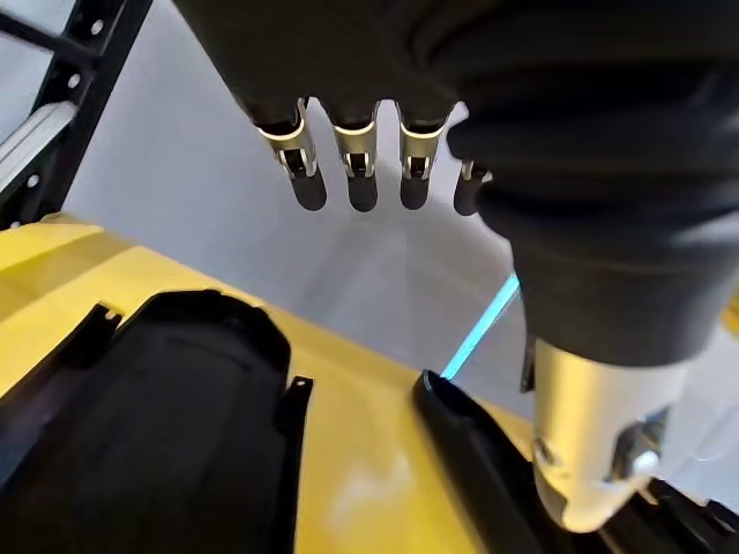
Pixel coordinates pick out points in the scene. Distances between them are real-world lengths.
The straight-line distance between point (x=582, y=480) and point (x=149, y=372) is 23 centimeters.
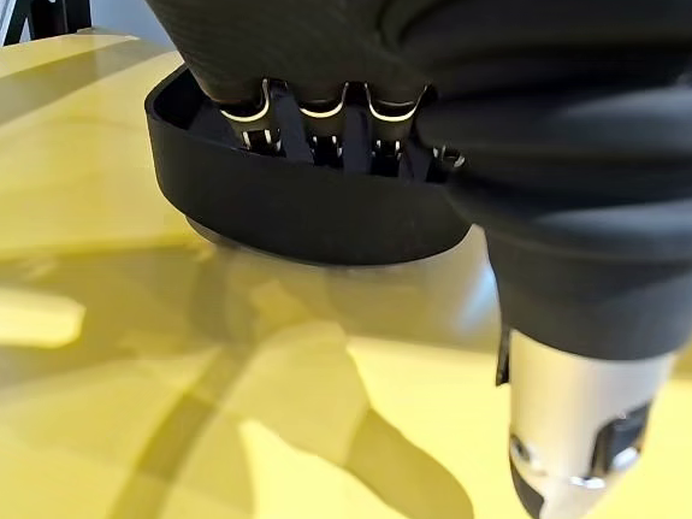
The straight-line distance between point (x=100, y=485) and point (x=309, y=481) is 5 centimeters.
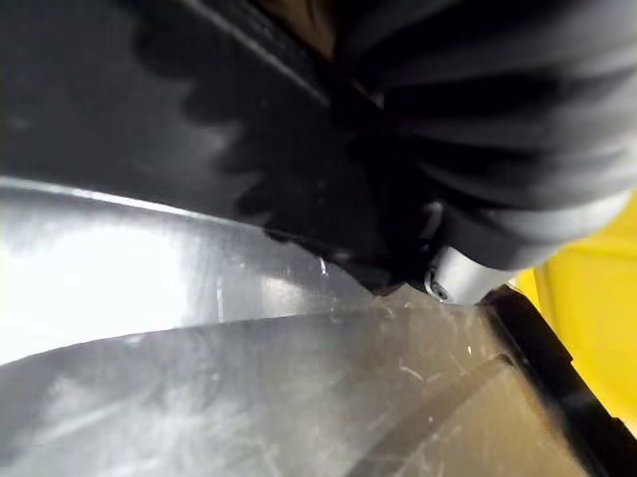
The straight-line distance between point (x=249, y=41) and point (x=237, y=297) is 6 centimeters.
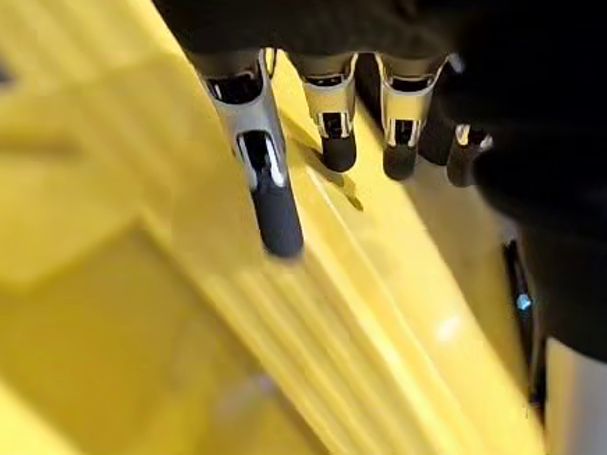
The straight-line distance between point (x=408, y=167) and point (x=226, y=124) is 6 centimeters.
